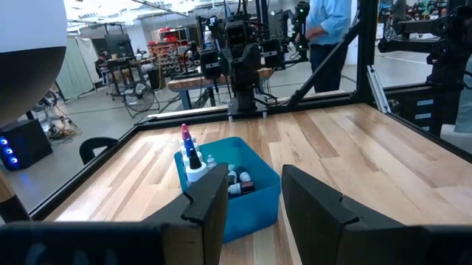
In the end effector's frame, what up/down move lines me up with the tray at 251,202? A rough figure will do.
down by 13 centimetres
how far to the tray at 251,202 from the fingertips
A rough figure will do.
~20 centimetres
